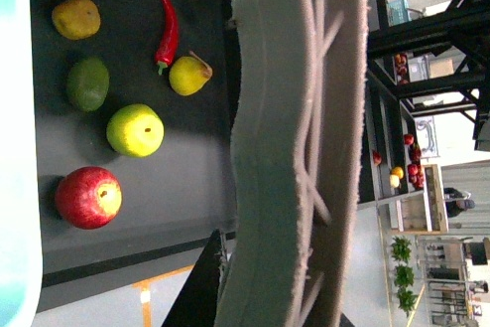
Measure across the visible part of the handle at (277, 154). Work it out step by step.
Real span ≈ 2.2 cm
Opposite edges: (231, 152), (359, 159)
Span in pixels = √((359 − 231)² + (159 − 152)²) = 128 px
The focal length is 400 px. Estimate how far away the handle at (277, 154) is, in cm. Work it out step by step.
Distance from the camera = focal length × real span ÷ span in pixels = 400 × 2.2 ÷ 128 = 6.9 cm
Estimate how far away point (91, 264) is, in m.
0.535
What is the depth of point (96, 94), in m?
0.531
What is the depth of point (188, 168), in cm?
75.0
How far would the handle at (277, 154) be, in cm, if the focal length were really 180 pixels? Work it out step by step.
Distance from the camera = focal length × real span ÷ span in pixels = 180 × 2.2 ÷ 128 = 3.1 cm
